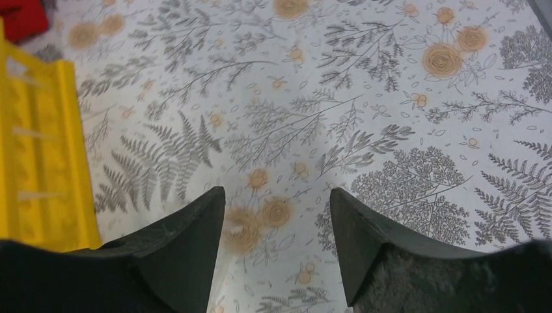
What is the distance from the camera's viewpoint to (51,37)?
355 millimetres

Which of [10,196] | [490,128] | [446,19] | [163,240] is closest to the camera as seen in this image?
[163,240]

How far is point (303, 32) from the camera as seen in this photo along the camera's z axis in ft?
1.06

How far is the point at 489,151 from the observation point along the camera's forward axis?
278 mm

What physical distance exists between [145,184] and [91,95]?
13.3 cm

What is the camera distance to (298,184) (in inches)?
11.38

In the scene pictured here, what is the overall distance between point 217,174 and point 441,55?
272 millimetres

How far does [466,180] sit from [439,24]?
174 millimetres

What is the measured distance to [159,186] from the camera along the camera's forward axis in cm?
30.2

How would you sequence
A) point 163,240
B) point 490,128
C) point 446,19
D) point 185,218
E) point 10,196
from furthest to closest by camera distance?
point 446,19, point 490,128, point 10,196, point 185,218, point 163,240

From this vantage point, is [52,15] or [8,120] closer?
[8,120]

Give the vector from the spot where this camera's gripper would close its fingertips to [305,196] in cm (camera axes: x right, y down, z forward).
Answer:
(2.8, 1.9, 13.6)

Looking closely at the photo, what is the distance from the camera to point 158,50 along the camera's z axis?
13.24 inches

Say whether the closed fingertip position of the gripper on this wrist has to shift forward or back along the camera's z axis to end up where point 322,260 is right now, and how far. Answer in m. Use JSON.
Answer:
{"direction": "forward", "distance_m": 0.123}

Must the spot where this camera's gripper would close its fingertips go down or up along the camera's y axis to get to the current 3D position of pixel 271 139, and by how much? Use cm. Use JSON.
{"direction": "up", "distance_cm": 4.0}

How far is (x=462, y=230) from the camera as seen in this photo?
0.871 ft

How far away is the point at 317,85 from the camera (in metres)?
0.31

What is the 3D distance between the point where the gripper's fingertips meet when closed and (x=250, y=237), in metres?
0.15

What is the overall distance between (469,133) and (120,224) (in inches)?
14.77

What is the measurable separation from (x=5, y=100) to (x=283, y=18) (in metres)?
0.28

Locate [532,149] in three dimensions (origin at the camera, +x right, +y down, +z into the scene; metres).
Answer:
(0.250, -0.011, 0.274)

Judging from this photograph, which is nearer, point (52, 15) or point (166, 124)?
point (166, 124)

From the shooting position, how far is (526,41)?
0.971 feet

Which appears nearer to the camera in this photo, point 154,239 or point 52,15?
point 154,239

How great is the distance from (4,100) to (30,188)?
10.6 centimetres

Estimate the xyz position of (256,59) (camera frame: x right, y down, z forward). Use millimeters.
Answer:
(-26, -114, 321)

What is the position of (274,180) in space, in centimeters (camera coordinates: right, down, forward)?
(-0.4, 2.2, 29.2)
